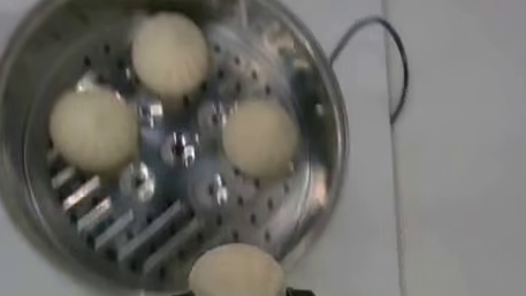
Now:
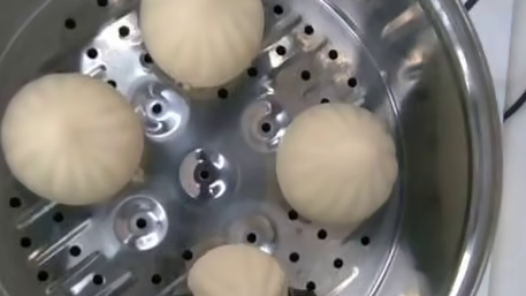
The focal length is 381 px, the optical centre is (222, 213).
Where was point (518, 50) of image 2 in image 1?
[393, 77]
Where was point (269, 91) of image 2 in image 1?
[215, 98]
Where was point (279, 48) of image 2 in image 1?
[219, 72]
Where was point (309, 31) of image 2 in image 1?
[237, 61]
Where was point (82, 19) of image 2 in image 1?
[94, 58]
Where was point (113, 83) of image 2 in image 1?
[116, 96]
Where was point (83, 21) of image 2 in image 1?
[94, 59]
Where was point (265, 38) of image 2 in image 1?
[210, 66]
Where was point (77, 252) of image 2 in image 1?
[96, 202]
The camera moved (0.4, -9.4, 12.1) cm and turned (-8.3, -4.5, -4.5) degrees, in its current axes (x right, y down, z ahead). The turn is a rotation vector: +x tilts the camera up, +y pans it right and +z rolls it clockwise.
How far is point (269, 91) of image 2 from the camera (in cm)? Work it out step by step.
In image 1: (215, 98)
Lens distortion: small
Corrected for the turn = (215, 98) rotated by (8.3, 4.5, 4.5) degrees = (257, 35)
Parallax in y = 35 - 91 = -56 px
Pixels from centre = 35 - 213 = -178 px
Depth = (focal length * move down - pixels from centre * move ahead) / parallax = (381 * (-9.4) - (-178) * 12.1) / (-56) = (-3581.4 - (-2153.8)) / (-56) = -1427.6 / (-56) = 25.5 cm
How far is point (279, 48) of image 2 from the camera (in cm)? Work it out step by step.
In image 1: (219, 72)
Lens distortion: small
Corrected for the turn = (219, 72) rotated by (8.3, 4.5, 4.5) degrees = (264, 6)
Parallax in y = 6 - 48 = -42 px
Pixels from centre = 6 - 213 = -207 px
Depth = (focal length * move down - pixels from centre * move ahead) / parallax = (381 * (-9.4) - (-207) * 12.1) / (-42) = (-3581.4 - (-2504.7)) / (-42) = -1076.7 / (-42) = 25.6 cm
